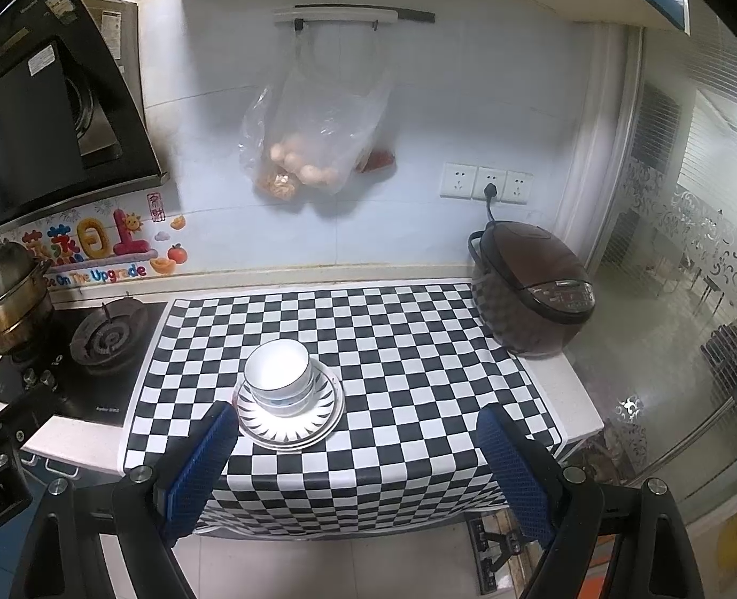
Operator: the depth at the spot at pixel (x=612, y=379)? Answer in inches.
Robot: 27.4 inches from the camera.
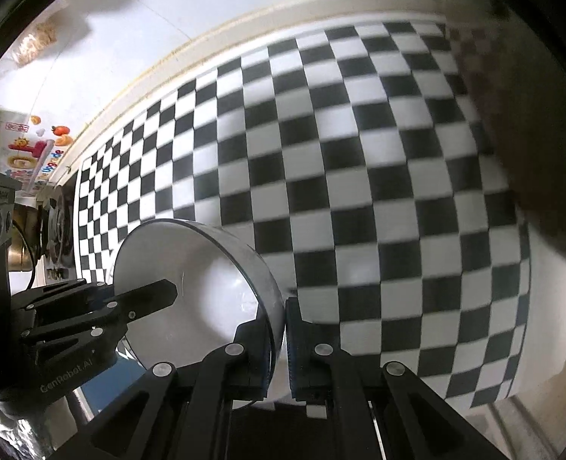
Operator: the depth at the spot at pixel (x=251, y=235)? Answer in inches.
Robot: 10.5 inches from the camera.
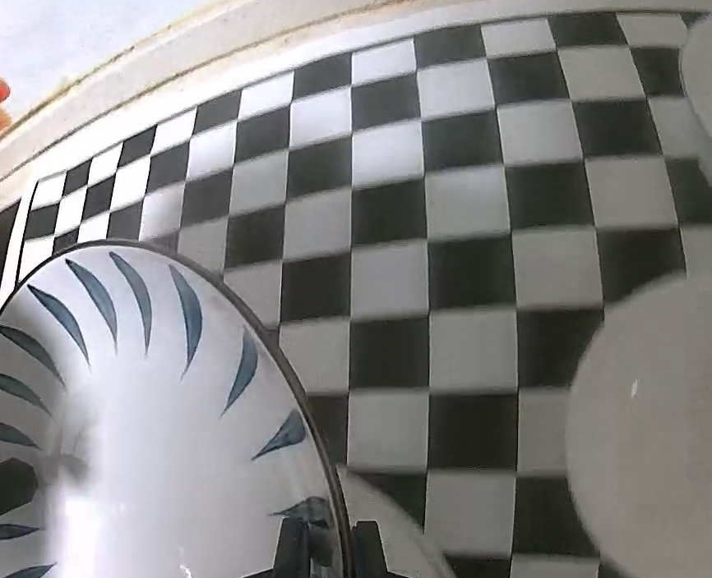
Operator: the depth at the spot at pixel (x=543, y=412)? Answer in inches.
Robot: 8.1 inches from the camera.
